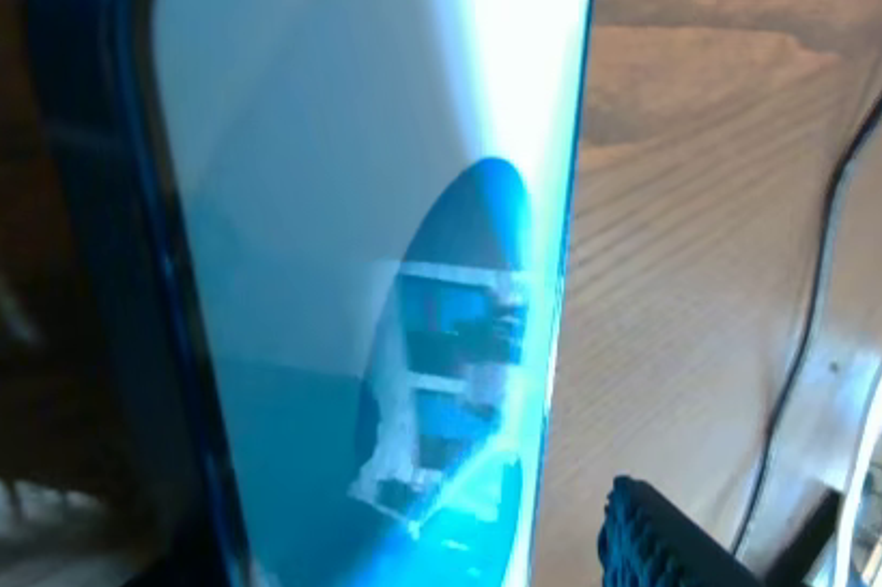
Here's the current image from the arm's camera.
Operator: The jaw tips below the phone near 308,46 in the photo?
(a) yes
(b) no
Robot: a
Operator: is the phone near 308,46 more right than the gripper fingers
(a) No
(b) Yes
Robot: a
